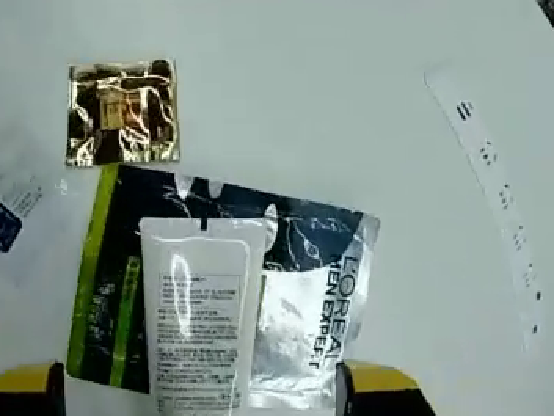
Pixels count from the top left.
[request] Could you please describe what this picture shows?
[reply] A white tube lies on top of a black, green and silver L'Oreal Men Expert pack on a white surface, with a shiny gold packet nearby, a printed white strip to the right, part of a clear plastic item at the left edge, and two yellow-and-black gripper fingers at the bottom.
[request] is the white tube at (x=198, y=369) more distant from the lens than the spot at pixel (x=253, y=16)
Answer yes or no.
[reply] No.
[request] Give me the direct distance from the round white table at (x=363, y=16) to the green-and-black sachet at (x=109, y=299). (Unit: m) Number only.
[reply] 0.271
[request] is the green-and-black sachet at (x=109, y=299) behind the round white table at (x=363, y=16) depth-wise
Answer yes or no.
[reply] No.
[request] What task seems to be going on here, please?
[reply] The gripper seems to be about to pick up the packaged items on the white surface, probably starting with the white tube.
